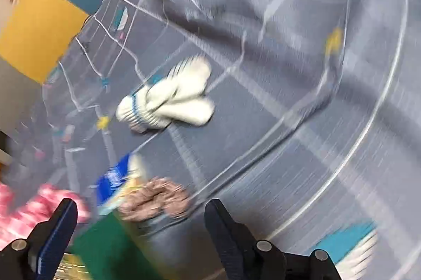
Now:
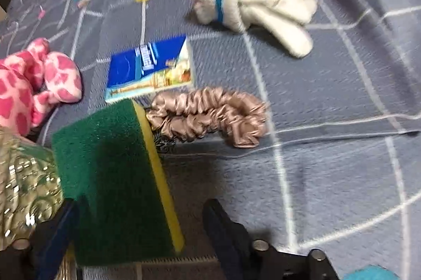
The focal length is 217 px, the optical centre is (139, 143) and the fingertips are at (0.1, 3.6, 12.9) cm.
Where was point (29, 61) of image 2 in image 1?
[46, 203]
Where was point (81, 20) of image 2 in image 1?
[71, 158]
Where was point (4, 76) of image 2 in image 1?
[34, 219]
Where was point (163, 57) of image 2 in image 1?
[122, 174]
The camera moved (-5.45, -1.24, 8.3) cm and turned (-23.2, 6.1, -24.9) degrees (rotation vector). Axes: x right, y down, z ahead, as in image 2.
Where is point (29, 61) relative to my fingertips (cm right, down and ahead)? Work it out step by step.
In image 1: (46, 203)
Lens distortion: too large to triangulate
Depth: about 19.0 cm
Right of the camera: about -11.3 cm
Down from the camera: about -8.4 cm
From the fingertips = (right, down, depth) - fingertips = (-11.3, -8.4, 19.0) - (0.1, 3.6, 12.9) = (-11.4, -12.0, 6.1) cm
Between the fingers? no
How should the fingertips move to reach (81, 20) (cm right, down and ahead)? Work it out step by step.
In image 1: (71, 158)
Lens distortion: too large to triangulate
Depth: about 26.1 cm
Right of the camera: about -8.1 cm
Down from the camera: about -17.3 cm
From the fingertips = (right, down, depth) - fingertips = (-8.1, -17.3, 26.1) - (0.1, 3.6, 12.9) = (-8.2, -20.9, 13.2) cm
Between the fingers? no
